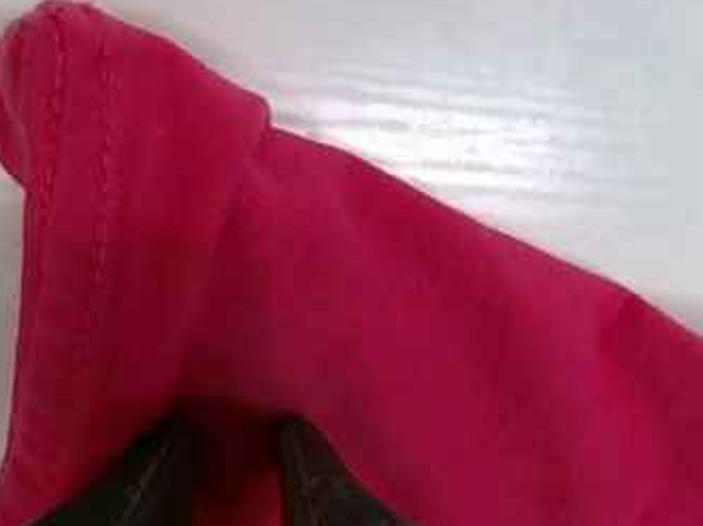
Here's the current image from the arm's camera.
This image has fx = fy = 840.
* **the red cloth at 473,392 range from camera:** 15cm
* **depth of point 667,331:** 17cm
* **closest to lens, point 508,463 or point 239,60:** point 239,60
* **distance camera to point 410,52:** 15cm
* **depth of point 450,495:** 16cm
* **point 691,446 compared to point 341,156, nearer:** point 341,156
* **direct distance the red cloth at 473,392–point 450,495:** 2cm
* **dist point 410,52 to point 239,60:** 3cm
